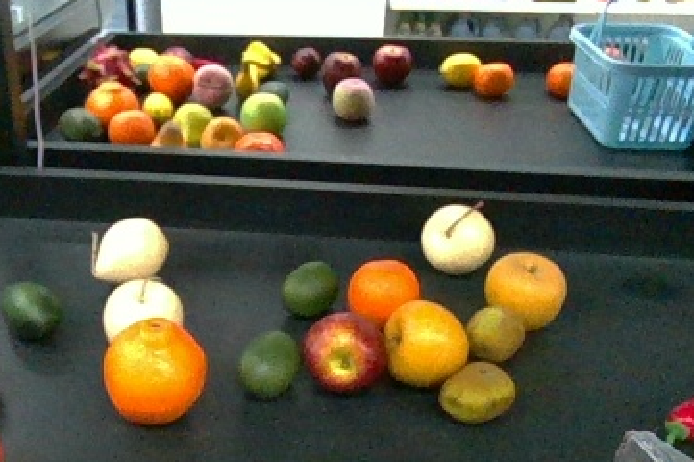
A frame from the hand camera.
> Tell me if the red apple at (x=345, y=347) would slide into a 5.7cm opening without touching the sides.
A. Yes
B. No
B
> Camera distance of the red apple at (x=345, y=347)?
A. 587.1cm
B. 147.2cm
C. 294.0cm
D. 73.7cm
D
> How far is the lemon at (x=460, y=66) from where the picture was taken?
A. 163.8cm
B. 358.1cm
A
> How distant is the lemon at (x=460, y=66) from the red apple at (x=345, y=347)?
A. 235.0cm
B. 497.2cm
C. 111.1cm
C
